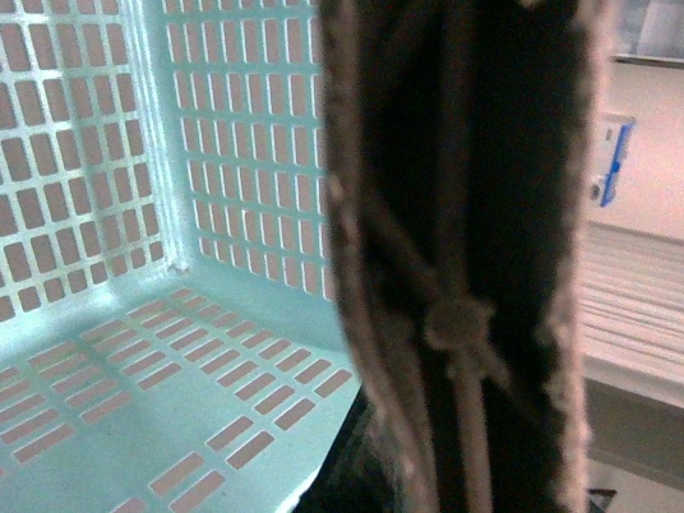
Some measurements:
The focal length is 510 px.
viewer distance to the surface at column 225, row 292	34.7 cm
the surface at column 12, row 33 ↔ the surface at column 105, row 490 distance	22.2 cm
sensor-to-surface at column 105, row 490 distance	22.8 cm
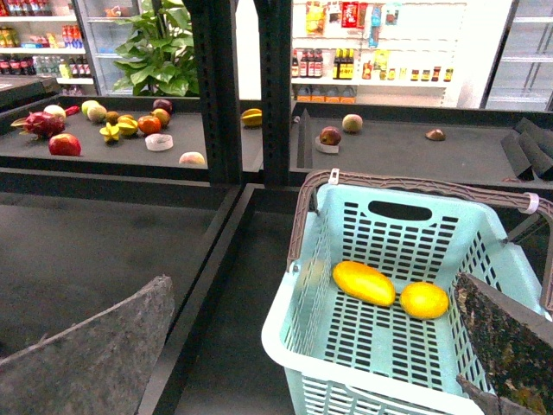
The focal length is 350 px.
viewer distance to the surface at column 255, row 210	92.1 cm
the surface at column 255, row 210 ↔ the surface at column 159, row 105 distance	101.9 cm
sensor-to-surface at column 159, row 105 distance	164.6 cm
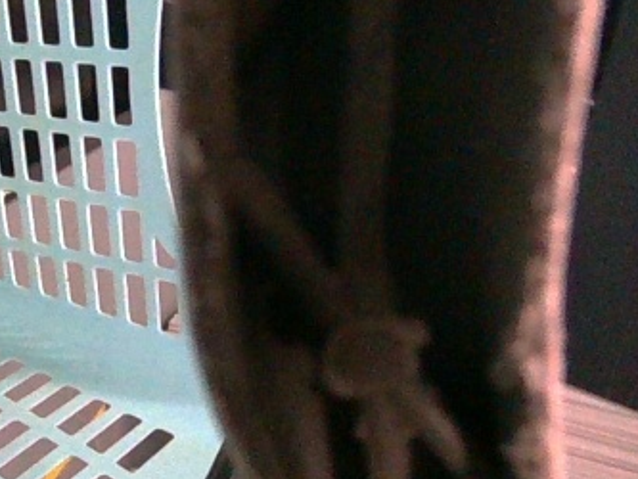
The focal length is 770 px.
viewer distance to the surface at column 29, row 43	27.3 cm
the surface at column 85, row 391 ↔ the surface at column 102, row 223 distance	6.6 cm
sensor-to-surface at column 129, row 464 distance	26.4 cm
